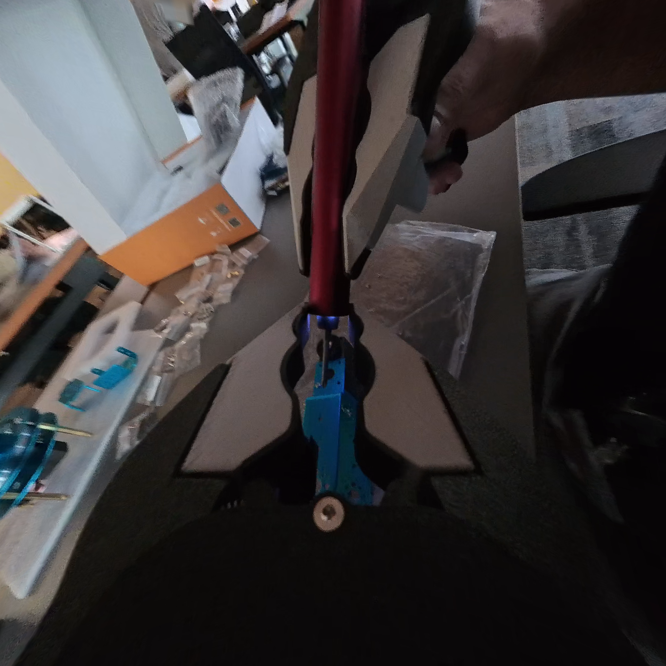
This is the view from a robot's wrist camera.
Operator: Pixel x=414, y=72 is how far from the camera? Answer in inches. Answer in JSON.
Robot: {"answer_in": 4}
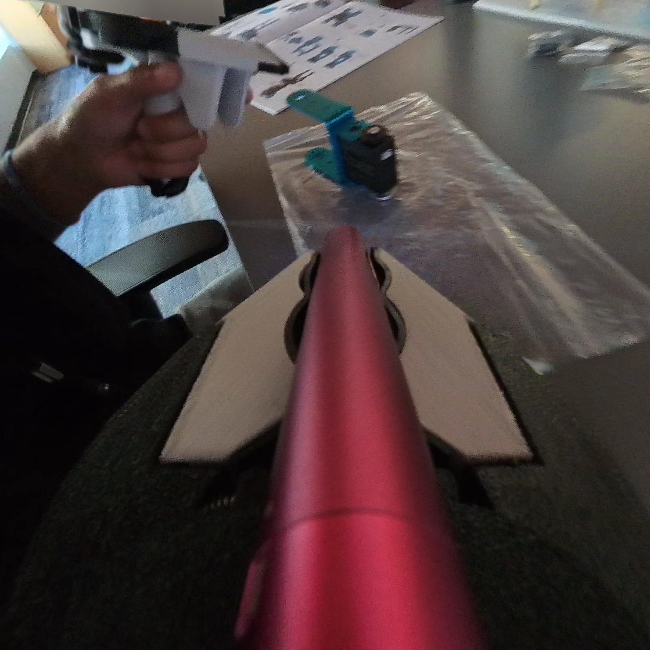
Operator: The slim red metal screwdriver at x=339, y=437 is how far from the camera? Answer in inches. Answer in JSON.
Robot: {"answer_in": 2}
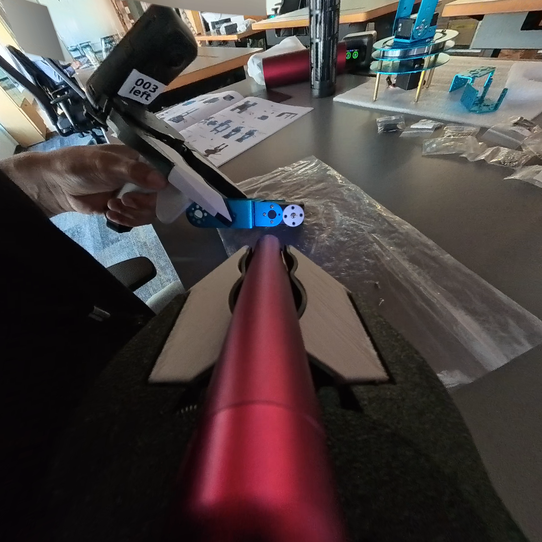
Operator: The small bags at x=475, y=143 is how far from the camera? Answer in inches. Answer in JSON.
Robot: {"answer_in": 11}
